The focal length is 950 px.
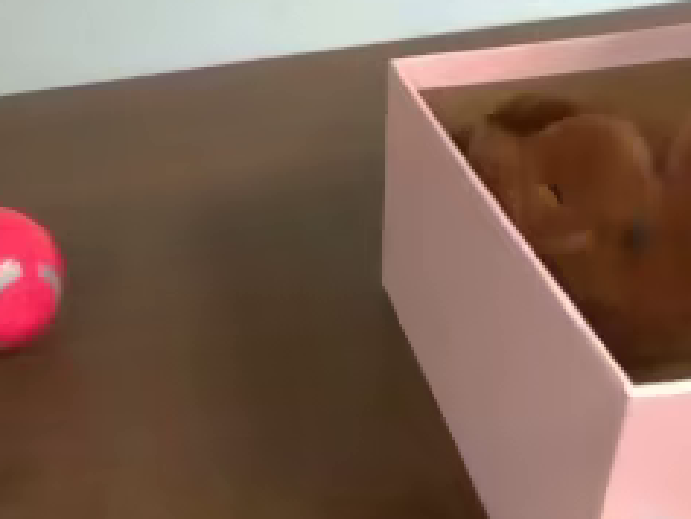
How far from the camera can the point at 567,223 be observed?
13.69 inches

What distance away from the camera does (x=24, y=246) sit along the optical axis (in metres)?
0.365

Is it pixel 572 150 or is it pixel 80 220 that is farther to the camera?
pixel 80 220

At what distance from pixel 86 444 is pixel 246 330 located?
8.7 centimetres

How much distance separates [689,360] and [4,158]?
1.197 feet

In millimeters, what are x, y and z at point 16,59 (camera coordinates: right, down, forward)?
(-212, -129, 583)

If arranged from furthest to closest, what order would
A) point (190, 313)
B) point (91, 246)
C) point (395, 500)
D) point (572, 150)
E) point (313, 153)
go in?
point (313, 153) > point (91, 246) > point (190, 313) > point (572, 150) > point (395, 500)

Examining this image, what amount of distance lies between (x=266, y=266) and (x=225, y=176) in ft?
0.289

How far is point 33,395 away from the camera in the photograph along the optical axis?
361 millimetres

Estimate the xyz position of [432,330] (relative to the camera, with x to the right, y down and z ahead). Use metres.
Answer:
(0.030, 0.026, 0.358)

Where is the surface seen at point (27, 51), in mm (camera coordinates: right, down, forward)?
(-204, -134, 582)

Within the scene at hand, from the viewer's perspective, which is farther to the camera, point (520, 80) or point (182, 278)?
point (182, 278)

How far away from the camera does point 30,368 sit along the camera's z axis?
0.375 m

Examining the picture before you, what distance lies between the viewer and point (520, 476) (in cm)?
28.8

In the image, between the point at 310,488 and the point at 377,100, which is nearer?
the point at 310,488

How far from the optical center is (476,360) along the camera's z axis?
314 mm

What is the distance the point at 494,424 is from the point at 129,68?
15.62 inches

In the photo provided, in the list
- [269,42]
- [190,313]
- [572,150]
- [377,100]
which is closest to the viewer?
[572,150]

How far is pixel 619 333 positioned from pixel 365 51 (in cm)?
32.7

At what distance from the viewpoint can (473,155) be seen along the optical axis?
36.7 centimetres

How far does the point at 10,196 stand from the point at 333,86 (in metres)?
0.212

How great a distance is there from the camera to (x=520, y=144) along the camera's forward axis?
0.361 m

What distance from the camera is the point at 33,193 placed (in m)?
0.491
